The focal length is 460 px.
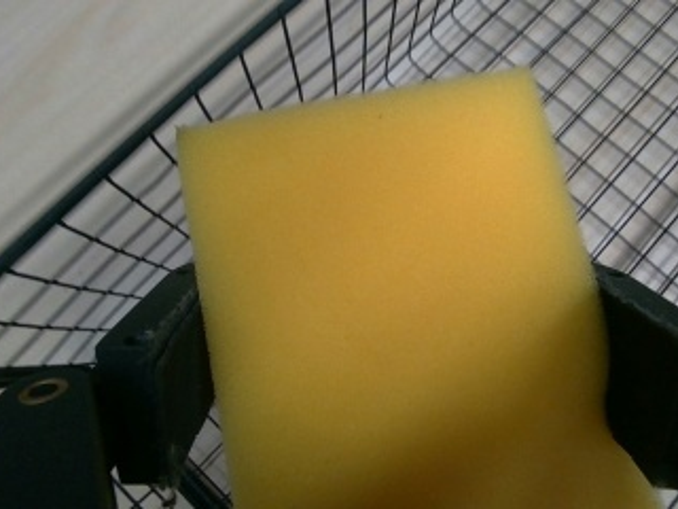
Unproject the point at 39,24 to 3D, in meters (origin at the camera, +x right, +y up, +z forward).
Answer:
(-0.120, 0.092, 0.185)

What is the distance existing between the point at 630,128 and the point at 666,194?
0.028 meters

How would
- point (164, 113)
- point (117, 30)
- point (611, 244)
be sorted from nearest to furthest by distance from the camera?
point (164, 113) < point (611, 244) < point (117, 30)

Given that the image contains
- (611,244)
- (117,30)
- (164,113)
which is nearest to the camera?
(164,113)

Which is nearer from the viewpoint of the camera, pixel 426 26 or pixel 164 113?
pixel 164 113

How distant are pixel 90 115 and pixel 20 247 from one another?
10.8 centimetres

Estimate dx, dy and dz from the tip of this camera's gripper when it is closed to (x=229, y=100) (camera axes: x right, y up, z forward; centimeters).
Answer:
(-5.5, 6.6, 6.5)

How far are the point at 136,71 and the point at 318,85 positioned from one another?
72 mm

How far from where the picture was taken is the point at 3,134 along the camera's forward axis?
177 millimetres

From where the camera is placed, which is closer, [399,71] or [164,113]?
[164,113]

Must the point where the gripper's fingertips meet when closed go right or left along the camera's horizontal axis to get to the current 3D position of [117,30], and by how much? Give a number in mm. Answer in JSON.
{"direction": "left", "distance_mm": 102}

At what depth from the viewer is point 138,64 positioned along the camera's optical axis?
181mm

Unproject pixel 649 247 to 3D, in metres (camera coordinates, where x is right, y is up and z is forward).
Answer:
(0.113, 0.003, 0.163)

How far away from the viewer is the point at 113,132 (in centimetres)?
17.6

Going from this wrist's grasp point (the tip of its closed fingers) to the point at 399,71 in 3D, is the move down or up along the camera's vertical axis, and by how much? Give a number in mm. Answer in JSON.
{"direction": "up", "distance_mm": 78}

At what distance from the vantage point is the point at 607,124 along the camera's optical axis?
0.173 metres

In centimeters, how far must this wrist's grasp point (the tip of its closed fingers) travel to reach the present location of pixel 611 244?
10.0

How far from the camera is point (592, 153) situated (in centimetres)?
17.0

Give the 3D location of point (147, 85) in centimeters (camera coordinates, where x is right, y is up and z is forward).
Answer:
(-7.5, 6.6, 18.0)

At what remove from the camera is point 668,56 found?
178mm

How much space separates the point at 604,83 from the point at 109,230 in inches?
7.75

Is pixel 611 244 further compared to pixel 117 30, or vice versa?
pixel 117 30

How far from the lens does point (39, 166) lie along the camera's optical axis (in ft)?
0.572

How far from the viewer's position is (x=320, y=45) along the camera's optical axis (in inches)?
7.07

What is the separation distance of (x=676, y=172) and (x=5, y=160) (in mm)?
254

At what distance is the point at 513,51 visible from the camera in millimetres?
179
